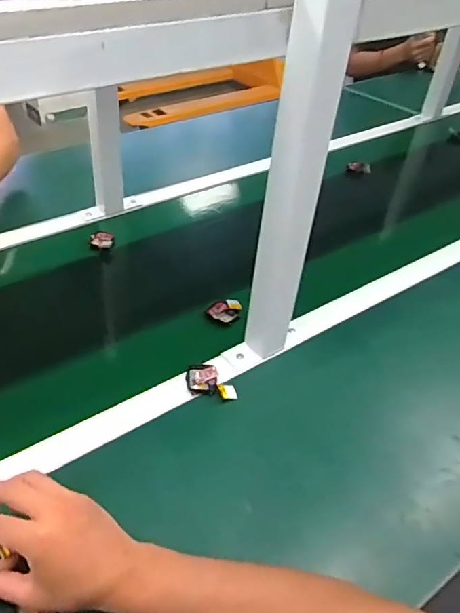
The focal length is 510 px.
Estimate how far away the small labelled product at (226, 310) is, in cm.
73.9
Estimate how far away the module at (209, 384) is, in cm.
63.0
